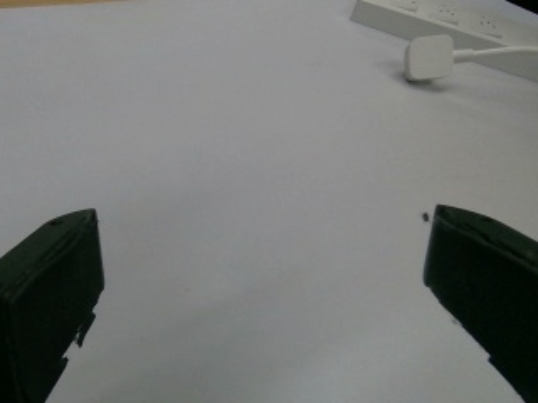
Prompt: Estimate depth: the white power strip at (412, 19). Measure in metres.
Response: 0.386 m

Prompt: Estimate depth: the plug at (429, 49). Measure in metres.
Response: 0.317 m

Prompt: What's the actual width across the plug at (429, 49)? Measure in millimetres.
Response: 39 mm

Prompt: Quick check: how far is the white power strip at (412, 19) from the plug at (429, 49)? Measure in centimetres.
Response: 9.4 cm

